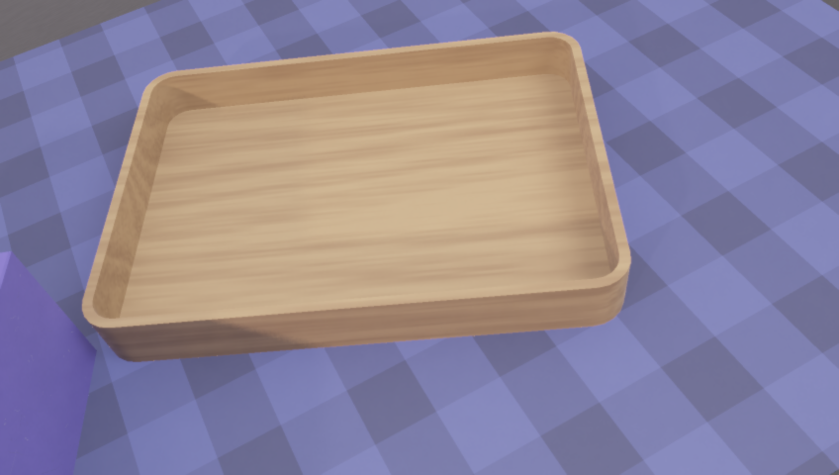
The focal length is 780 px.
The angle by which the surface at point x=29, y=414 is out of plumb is 0°.
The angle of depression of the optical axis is 51°.
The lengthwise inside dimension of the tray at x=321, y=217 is 6.0 inches.
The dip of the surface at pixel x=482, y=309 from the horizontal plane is 90°.
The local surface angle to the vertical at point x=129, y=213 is 0°.
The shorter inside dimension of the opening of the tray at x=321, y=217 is 4.2 inches.
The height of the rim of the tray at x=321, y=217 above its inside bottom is 0.7 inches.
